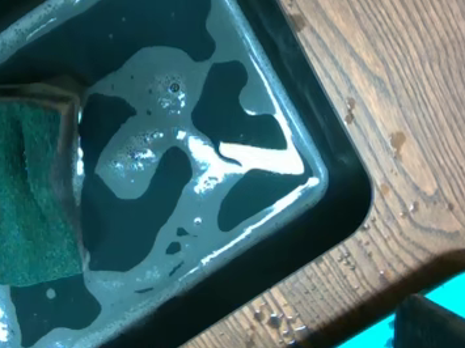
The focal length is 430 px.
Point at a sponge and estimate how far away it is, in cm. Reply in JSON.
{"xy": [13, 134], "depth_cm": 19.0}
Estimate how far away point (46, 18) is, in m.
0.208
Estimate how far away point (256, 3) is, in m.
0.207
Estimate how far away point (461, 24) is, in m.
0.249
